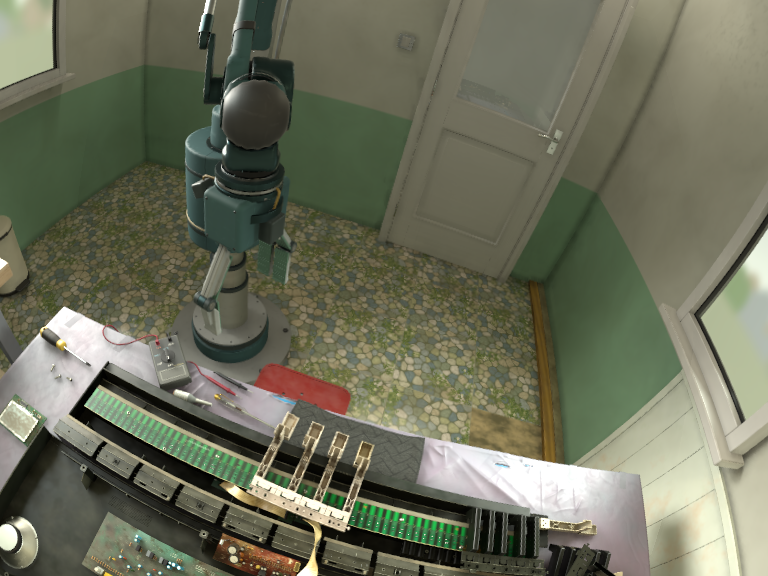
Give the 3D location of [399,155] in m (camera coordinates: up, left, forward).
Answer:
(0.804, -0.094, 2.307)

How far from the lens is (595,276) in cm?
192.1

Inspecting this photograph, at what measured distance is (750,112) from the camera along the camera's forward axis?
89.0cm

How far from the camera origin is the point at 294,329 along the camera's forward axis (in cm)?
185.4

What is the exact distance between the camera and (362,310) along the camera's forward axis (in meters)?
2.064

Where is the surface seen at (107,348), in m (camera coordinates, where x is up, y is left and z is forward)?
(-0.131, 0.597, 0.703)

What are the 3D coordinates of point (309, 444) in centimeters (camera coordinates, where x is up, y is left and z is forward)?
(-26.5, 12.6, 62.7)

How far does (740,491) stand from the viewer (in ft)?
2.087

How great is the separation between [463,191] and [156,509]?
2165mm

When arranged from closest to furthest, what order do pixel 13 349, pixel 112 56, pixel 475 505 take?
1. pixel 475 505
2. pixel 13 349
3. pixel 112 56

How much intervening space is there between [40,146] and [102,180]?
0.678 meters

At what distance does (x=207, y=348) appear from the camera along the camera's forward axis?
1.509 metres

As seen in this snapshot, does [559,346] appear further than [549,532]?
Yes

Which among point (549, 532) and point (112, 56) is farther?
point (112, 56)

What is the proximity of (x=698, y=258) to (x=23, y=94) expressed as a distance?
3075 millimetres

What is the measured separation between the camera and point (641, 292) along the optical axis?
1457mm

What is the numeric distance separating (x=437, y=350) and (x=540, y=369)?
59.7 centimetres

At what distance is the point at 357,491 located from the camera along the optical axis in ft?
1.934

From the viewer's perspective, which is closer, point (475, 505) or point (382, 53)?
point (475, 505)

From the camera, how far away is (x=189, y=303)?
68.32 inches

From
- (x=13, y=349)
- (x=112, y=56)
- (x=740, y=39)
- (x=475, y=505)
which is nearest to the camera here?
(x=475, y=505)

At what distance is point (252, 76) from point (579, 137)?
77.99 inches

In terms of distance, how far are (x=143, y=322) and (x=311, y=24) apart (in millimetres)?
1835
